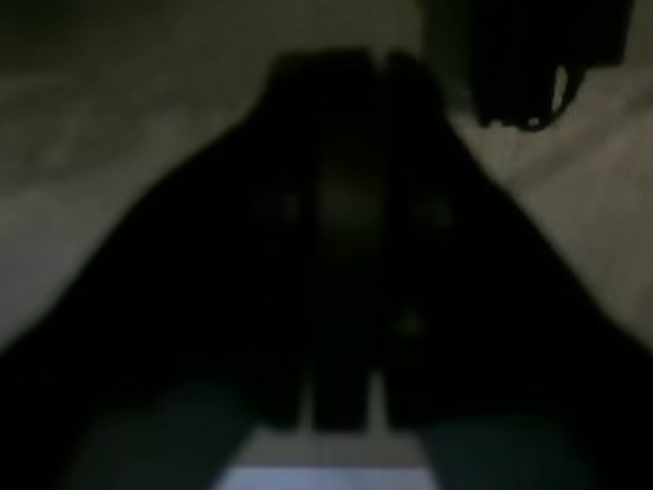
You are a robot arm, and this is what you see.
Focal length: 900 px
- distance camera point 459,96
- approx. 762 millimeters
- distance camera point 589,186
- approx. 849 millimeters
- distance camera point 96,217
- approx. 885 millimeters
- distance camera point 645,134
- approx. 810 millimeters
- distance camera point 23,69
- approx. 768 millimeters
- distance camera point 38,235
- approx. 904 millimeters
